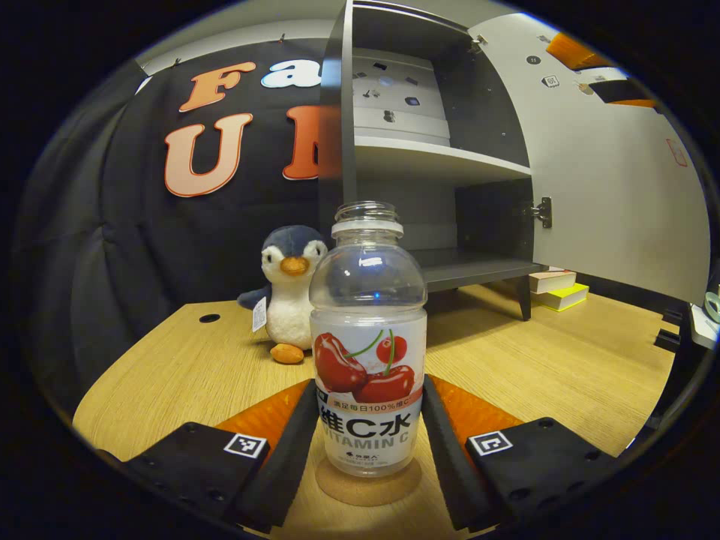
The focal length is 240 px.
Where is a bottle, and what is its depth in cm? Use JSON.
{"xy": [368, 352], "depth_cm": 10.3}
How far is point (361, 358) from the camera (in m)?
0.103
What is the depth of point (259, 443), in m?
0.064
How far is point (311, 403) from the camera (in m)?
0.116
